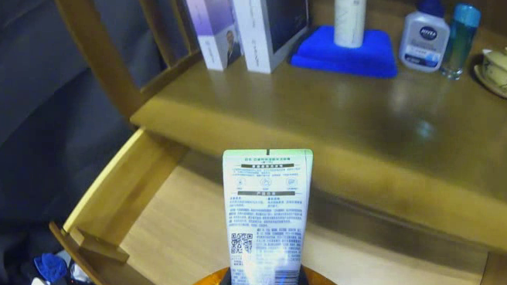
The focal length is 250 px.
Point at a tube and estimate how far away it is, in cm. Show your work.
Pixel: (266, 173)
Opposite edges: (229, 255), (301, 255)
Span in pixels = 301 - 229 = 72 px
Physical span ≈ 3.4 cm
Distance = focal length · physical span / span in pixels = 250 · 3.4 / 72 = 11.8 cm
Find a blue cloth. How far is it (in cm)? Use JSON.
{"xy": [321, 55], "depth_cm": 28.8}
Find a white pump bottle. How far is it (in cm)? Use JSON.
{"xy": [352, 16], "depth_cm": 26.3}
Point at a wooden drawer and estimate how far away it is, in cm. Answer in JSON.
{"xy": [142, 232], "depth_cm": 31.9}
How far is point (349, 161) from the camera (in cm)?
21.3
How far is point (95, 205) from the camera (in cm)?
25.8
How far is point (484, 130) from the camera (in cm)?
21.2
